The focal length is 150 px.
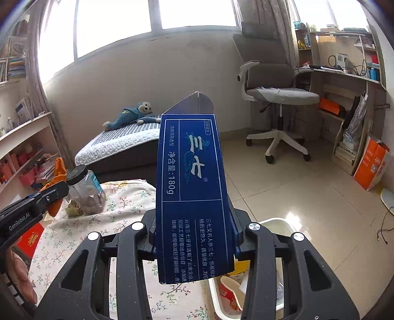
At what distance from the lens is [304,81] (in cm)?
98.4

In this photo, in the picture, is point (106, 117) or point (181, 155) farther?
point (106, 117)

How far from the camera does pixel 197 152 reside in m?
0.10

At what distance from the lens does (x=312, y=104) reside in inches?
39.48

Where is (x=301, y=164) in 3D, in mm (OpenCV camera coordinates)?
(746, 28, 897)

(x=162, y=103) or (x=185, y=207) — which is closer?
(x=185, y=207)

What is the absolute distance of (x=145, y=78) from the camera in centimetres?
104.1

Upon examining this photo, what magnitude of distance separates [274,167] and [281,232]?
0.70 meters

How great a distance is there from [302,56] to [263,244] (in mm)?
1861

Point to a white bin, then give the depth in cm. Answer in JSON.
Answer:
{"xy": [278, 225], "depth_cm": 31.7}

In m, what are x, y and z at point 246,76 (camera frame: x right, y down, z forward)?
(0.380, -0.642, 0.988)

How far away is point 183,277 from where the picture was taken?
68 millimetres

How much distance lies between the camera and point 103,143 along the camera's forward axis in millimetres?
675

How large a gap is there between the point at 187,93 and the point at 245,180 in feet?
2.70

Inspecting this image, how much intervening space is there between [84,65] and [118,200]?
124.9cm

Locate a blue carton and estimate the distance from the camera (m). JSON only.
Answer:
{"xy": [192, 197], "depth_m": 0.090}

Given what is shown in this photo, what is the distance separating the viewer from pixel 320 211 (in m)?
0.55

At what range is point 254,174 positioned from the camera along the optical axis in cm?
91.4

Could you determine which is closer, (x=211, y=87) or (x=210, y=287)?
(x=210, y=287)
